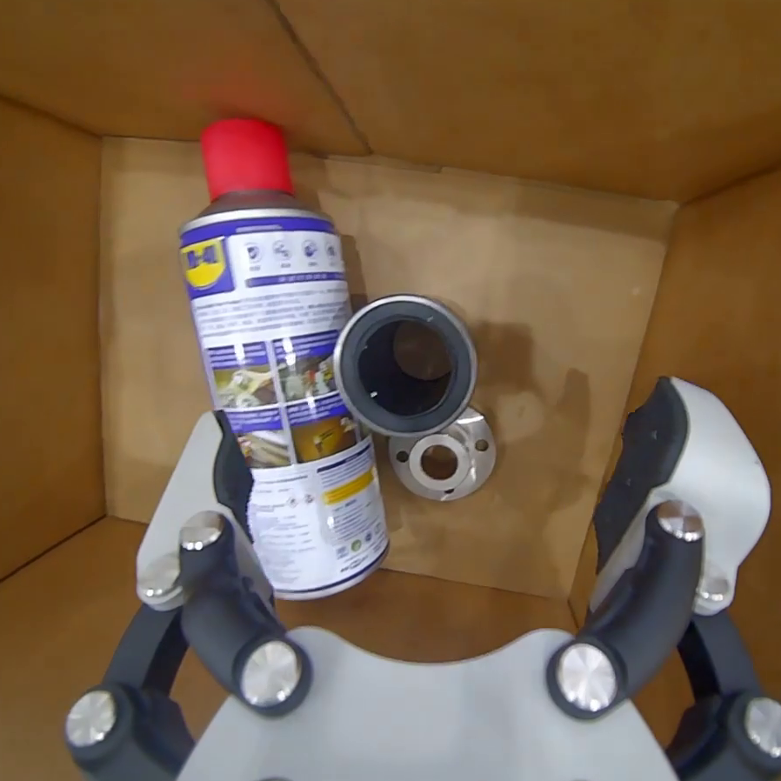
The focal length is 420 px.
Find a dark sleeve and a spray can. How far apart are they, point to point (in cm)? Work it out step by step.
Dark sleeve: pixel (409, 367), depth ≈ 21.5 cm
Spray can: pixel (279, 363), depth ≈ 15.6 cm
Difference in the image plane ≈ 4.3 cm
Depth difference = 21.5 - 15.6 = 5.9 cm
Distance = √(difference in the image plane² + depth difference²) = √(4.3² + 5.9²) = 7.3 cm
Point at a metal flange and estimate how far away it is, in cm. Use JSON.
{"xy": [442, 459], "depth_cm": 21.5}
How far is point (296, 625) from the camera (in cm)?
19.5
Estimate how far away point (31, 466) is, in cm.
19.7
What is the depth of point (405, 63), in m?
0.109
